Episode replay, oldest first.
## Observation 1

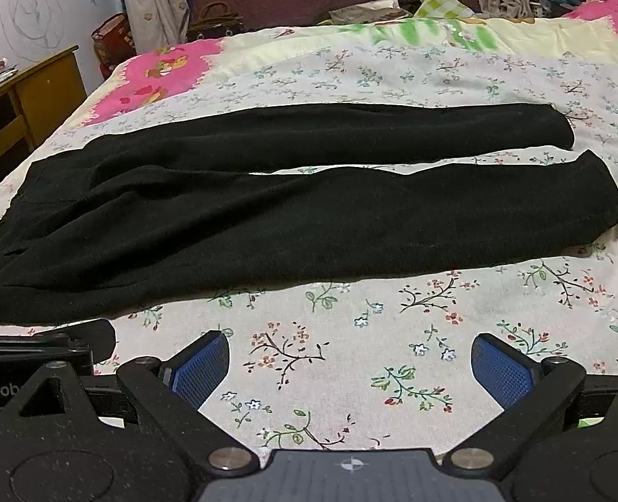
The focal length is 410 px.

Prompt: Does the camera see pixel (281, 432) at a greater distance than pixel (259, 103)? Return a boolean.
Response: false

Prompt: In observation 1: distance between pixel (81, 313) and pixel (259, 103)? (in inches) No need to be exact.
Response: approximately 17 inches

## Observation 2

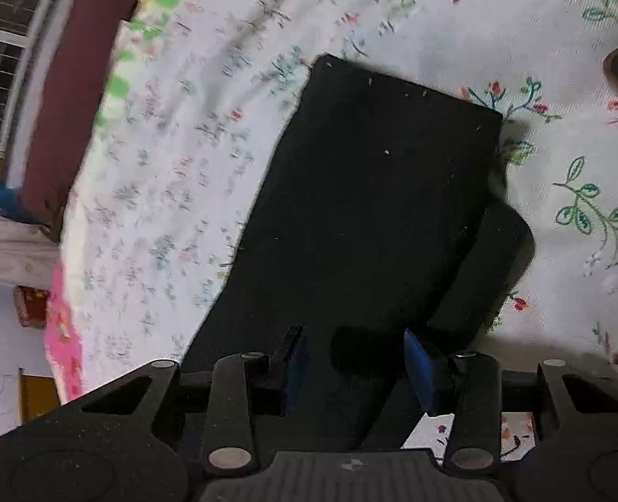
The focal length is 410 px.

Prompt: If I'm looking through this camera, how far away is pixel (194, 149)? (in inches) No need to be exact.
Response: approximately 14 inches

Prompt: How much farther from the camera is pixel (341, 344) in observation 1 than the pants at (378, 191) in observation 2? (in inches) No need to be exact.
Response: 4 inches

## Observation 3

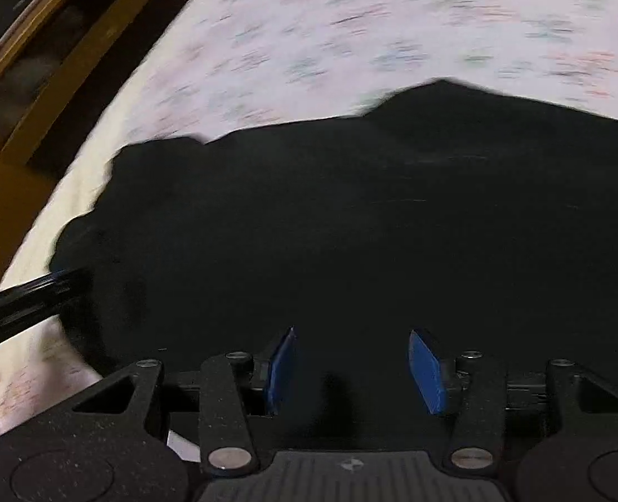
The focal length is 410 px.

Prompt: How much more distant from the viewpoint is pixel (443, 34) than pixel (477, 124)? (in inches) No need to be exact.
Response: approximately 3 inches

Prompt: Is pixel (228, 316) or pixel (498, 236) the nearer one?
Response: pixel (498, 236)

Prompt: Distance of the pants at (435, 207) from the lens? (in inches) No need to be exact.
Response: approximately 8 inches

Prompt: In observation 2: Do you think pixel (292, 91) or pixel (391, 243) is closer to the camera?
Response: pixel (391, 243)

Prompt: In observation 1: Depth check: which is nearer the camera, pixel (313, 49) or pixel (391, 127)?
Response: pixel (391, 127)

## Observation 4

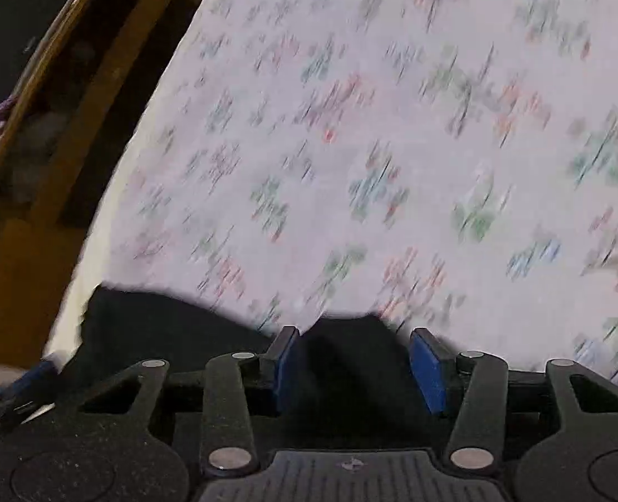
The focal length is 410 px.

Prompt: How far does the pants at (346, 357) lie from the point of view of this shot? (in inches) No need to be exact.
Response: approximately 6 inches

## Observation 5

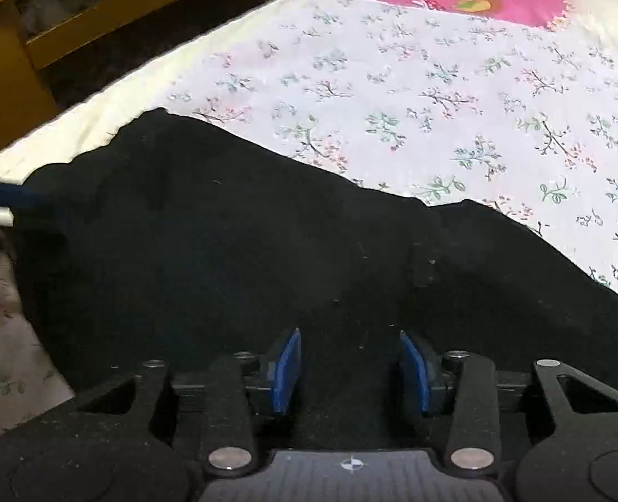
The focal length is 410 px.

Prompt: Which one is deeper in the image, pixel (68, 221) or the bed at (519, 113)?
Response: the bed at (519, 113)

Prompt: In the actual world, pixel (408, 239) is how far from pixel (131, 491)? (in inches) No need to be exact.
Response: approximately 8 inches

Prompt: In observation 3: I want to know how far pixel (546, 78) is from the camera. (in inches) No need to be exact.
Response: approximately 8 inches

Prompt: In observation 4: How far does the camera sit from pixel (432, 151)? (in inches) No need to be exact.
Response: approximately 8 inches

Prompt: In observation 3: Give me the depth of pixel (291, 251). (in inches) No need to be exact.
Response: approximately 9 inches

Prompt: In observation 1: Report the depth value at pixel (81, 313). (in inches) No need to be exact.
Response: approximately 13 inches

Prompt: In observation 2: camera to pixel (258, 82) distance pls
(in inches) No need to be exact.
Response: approximately 11 inches

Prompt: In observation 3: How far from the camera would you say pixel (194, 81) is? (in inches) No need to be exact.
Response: approximately 15 inches

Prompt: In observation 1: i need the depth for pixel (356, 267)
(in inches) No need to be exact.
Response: approximately 12 inches

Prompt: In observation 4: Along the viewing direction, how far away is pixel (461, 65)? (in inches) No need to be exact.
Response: approximately 8 inches

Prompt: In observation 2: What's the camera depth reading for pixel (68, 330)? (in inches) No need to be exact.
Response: approximately 34 inches

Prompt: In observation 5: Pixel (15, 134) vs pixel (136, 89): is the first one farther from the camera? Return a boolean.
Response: true

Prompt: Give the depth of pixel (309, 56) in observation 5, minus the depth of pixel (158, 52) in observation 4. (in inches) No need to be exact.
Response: -17 inches

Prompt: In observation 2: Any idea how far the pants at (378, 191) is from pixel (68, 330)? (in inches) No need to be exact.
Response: approximately 38 inches

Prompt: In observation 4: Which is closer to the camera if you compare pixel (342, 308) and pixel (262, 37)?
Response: pixel (342, 308)

